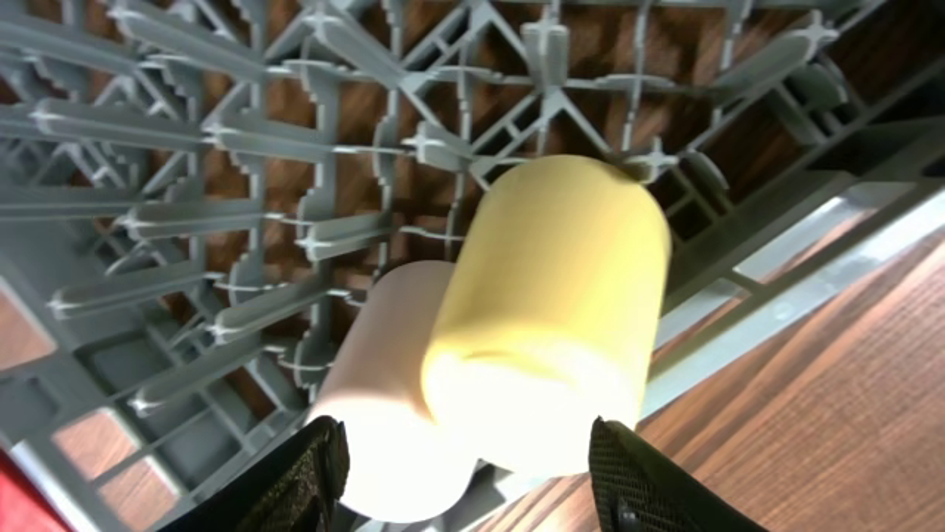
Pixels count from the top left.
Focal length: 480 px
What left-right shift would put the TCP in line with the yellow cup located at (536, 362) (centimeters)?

1.8 centimeters to the right.

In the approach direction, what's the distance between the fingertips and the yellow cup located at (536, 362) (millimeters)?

34 millimeters.

